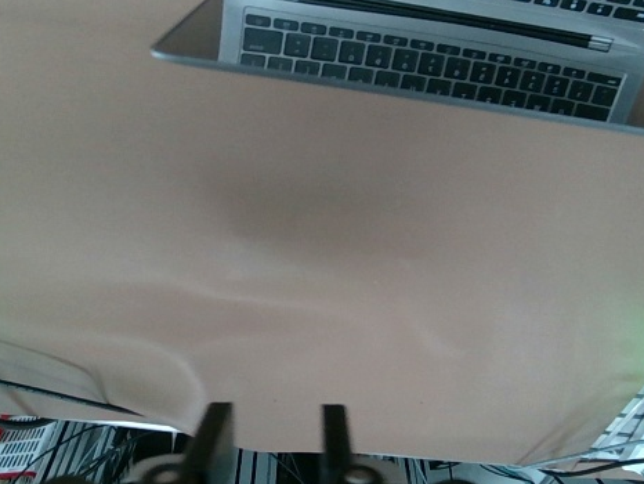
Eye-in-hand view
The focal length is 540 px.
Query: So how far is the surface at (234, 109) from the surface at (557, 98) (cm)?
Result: around 24.9 cm
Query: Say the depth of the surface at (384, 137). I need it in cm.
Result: around 41.8 cm
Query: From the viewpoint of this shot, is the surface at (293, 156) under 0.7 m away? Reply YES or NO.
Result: YES
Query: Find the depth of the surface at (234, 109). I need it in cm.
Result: around 40.2 cm
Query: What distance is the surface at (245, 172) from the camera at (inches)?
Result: around 17.1 in
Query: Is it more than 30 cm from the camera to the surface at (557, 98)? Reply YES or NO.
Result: NO
